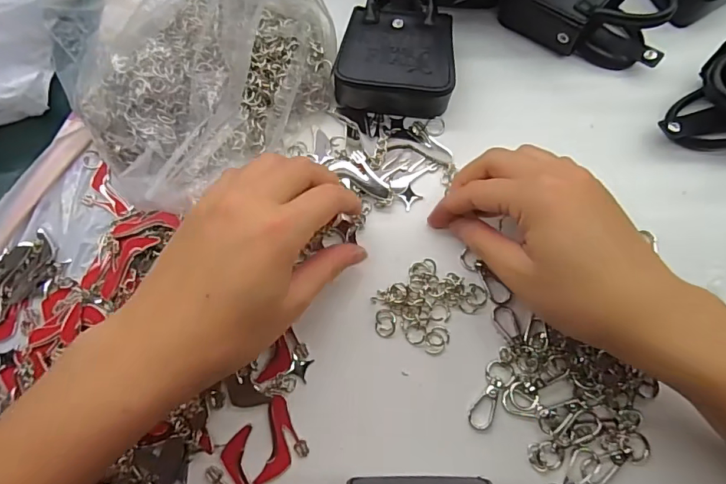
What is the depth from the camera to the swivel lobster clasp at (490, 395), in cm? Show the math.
Opposite edges: (511, 349), (473, 428)
Real size across the view ≈ 5.0 cm
Size in pixels = √((511 - 473)² + (428 - 349)²) = 88 px
Focal length ≈ 470 px
Distance = focal length · real size / size in pixels = 470 · 5.0 / 88 = 26.7 cm
